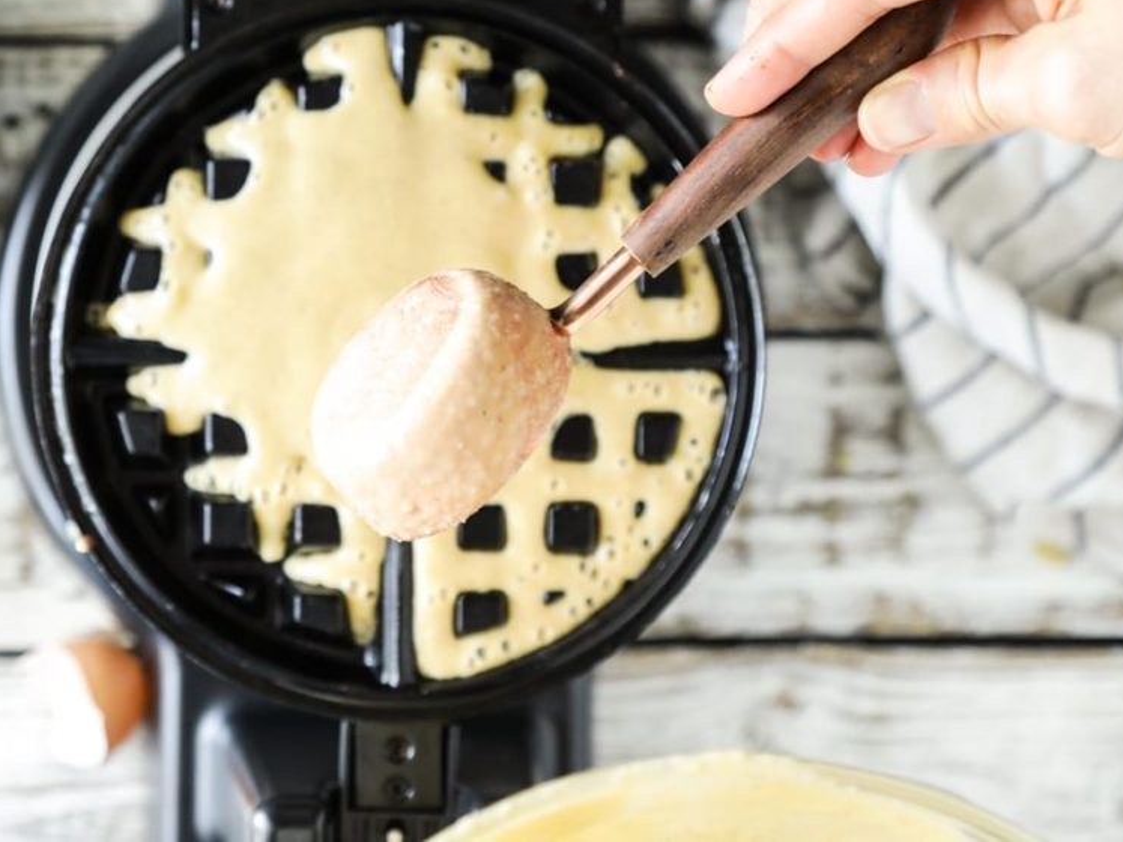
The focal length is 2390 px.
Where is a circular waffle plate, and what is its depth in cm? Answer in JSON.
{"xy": [145, 462], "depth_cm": 68.3}
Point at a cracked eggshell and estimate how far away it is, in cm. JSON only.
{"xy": [87, 696], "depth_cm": 74.4}
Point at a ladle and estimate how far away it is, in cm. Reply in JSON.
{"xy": [514, 354], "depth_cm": 58.4}
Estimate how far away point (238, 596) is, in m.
0.687
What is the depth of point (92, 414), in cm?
68.0
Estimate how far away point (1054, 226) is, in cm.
76.4
